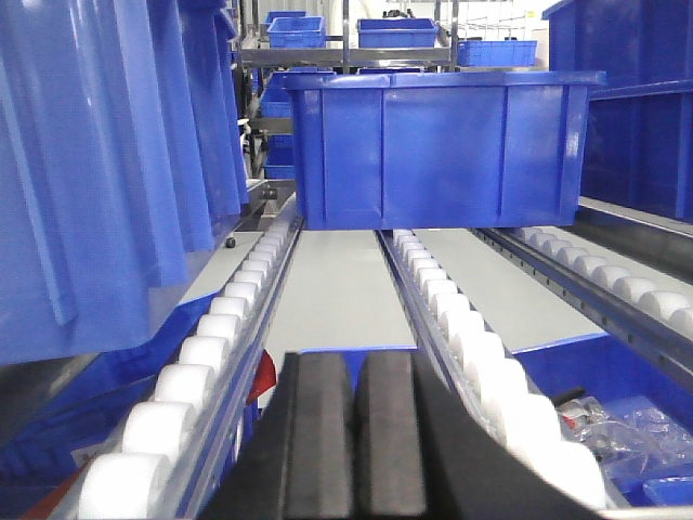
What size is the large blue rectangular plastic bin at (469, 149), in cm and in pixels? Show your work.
True span ~ 32.3 cm
Endpoints: (294, 152), (582, 148)
Span in pixels = sqrt((582 - 294)**2 + (152 - 148)**2) = 288 px
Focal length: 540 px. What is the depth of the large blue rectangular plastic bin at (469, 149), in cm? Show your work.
Distance from the camera = focal length * true span / span in pixels = 540 * 32.3 / 288 = 60.6 cm
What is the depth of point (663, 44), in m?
0.682
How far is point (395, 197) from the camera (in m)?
0.618
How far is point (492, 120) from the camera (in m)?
0.591
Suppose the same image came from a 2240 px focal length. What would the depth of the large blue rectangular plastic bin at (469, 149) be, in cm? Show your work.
Distance from the camera = focal length * true span / span in pixels = 2240 * 32.3 / 288 = 251.2 cm
